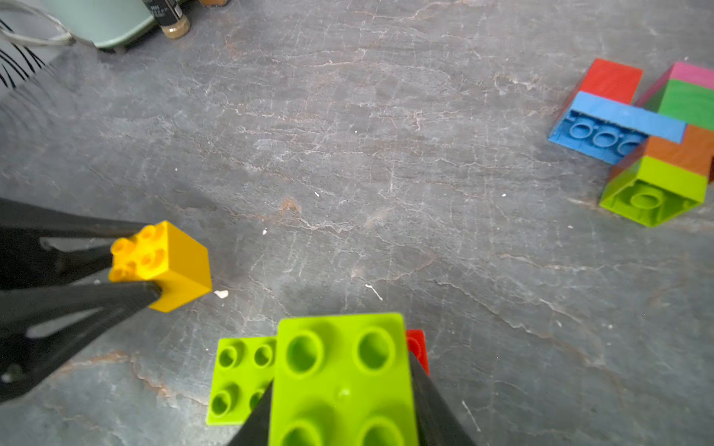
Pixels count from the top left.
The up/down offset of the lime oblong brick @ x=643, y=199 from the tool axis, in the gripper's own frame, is 2.7 centimetres up.
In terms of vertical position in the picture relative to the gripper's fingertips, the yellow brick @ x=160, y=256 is further up.
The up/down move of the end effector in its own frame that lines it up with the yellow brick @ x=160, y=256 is 1.2 centimetres up.
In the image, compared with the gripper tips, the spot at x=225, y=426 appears lower.
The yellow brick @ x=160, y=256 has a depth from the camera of 13.5 centimetres.
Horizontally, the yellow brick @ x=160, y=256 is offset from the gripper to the left.
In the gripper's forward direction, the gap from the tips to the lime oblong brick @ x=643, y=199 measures 9.3 centimetres.
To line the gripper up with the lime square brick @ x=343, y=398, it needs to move 0.2 centimetres left.
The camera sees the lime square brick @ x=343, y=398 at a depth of 6.2 centimetres.
